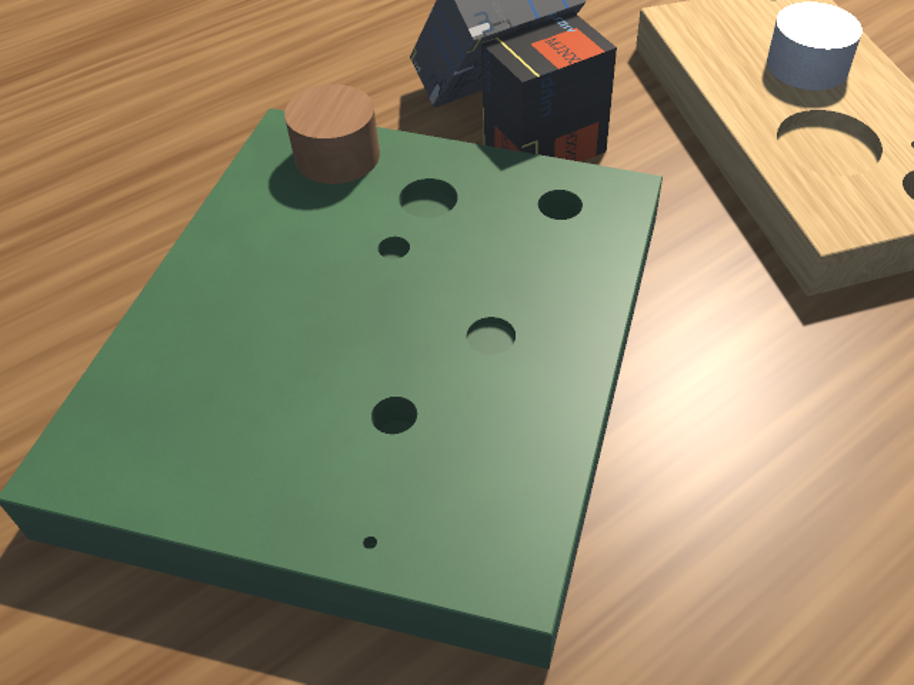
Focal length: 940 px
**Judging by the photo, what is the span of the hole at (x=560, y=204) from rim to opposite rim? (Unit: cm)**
2 cm

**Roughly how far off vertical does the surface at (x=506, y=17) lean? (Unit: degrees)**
55°

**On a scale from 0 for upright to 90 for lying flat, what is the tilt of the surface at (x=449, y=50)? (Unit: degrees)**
0°

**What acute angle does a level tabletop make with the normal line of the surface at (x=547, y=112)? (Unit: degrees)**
0°

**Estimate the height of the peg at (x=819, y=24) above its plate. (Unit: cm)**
2 cm

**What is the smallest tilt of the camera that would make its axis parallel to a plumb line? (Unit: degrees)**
40°

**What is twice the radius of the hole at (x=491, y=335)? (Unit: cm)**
2 cm

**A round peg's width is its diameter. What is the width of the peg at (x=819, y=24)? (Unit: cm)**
4 cm

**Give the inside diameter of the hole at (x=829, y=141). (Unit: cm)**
5 cm

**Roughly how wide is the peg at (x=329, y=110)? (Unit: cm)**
4 cm

